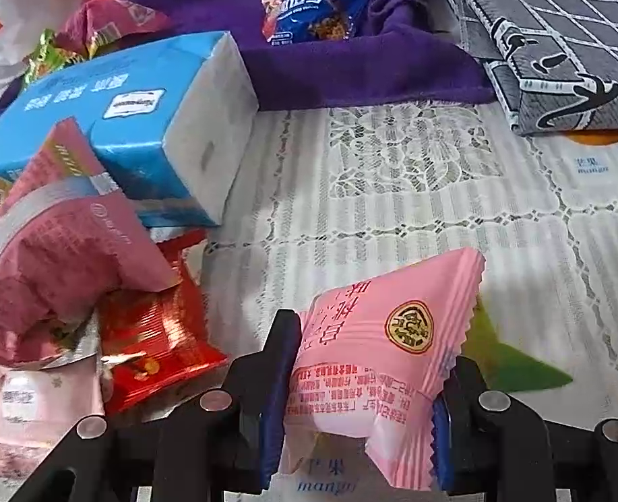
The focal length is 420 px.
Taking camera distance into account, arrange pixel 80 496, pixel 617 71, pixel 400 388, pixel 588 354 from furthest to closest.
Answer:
1. pixel 617 71
2. pixel 588 354
3. pixel 400 388
4. pixel 80 496

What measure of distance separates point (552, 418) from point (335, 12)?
254 mm

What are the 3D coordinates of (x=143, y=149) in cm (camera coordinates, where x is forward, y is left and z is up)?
(14.1, 6.1, 3.6)

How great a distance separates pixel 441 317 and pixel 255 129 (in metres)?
0.17

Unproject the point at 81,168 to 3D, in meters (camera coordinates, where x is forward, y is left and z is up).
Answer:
(0.134, 0.084, 0.028)

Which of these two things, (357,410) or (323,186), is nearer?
(357,410)

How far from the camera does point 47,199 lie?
0.11 metres

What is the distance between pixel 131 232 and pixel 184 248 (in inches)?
1.15

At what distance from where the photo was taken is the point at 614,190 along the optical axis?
0.15 metres

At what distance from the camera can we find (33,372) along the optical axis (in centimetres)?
12.2

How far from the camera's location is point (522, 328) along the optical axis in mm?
127

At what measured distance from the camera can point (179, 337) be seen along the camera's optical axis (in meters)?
0.13

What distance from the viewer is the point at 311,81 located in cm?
20.6

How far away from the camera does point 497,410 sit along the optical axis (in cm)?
7.3

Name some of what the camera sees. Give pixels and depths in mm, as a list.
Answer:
- gold round seal (410, 327): 84 mm
- blue snack packet (317, 15): 238 mm
- flat pale-pink packet (23, 405): 119 mm
- purple fabric storage basket (347, 69): 196 mm
- red foil packet (158, 338): 131 mm
- light-blue rectangular tissue pack (131, 122): 146 mm

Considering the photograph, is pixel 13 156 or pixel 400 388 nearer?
pixel 400 388

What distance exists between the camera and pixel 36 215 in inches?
4.02

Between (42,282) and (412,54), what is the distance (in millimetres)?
188
